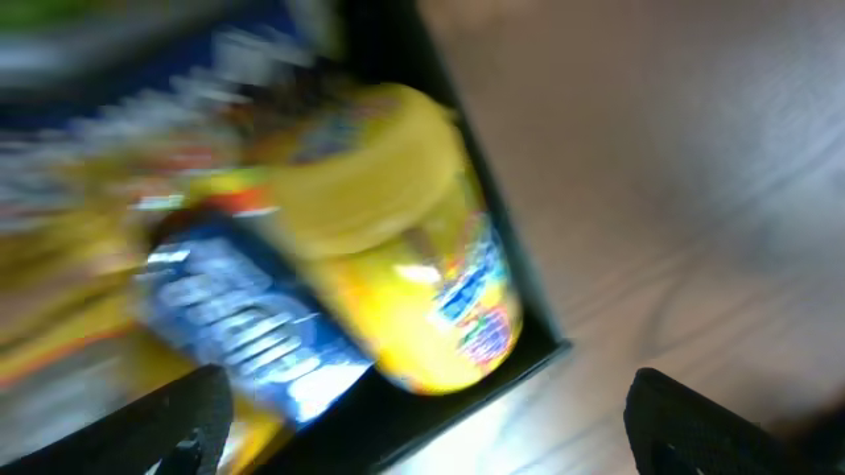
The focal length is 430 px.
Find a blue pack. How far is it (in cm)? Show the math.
Position in the image: (233, 310)
Edges: (163, 240), (329, 406)
Apparent span = sqrt((329 - 163)^2 + (406 - 240)^2) = 235 px
Physical span ≈ 8.0 cm
Depth = focal length * physical span / apparent span = 430 * 8.0 / 235 = 14.6 cm
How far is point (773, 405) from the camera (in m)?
0.32
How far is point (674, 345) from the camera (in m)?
0.28
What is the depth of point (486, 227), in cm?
12.9
